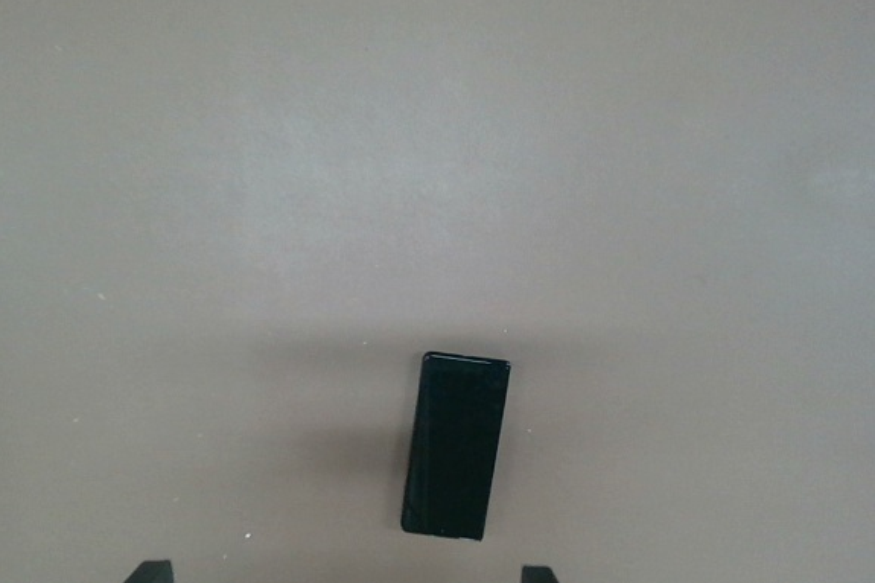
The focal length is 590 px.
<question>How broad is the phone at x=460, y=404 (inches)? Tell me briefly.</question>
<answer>The real width of the phone at x=460, y=404 is roughly 2.8 inches.</answer>
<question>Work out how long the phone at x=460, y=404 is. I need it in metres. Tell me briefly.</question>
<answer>Based on the photo, the length of the phone at x=460, y=404 is estimated at 0.156 metres.</answer>
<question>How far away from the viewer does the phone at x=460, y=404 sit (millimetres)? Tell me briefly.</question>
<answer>The estimated depth of the phone at x=460, y=404 from the camera is 481 millimetres.</answer>
